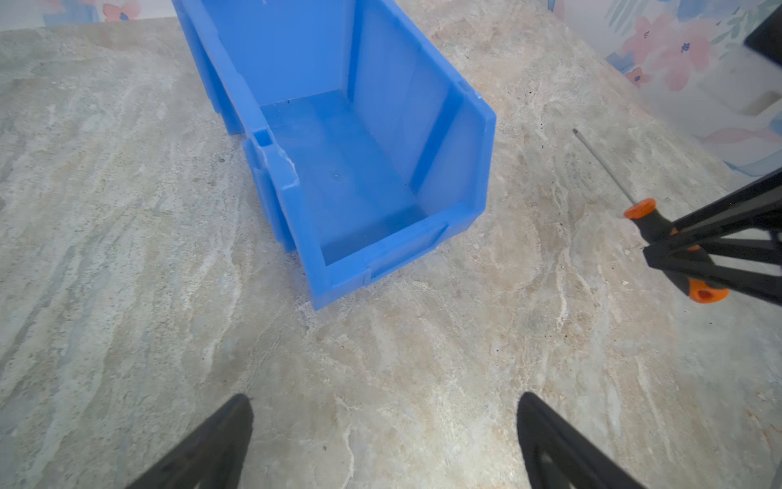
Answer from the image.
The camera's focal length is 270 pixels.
For alignment with the screwdriver near 653,225, would you move the gripper left or right?
Answer: right
Is it a move to the right to line the TCP up with the bin near 359,117? Answer yes or no.
Answer: no
Tell me how much farther the gripper must advance to line up with the screwdriver near 653,225.
Answer: 129 mm
How far away along the pointing direction is the bin near 359,117 from the gripper fingertips?
Answer: 279 mm
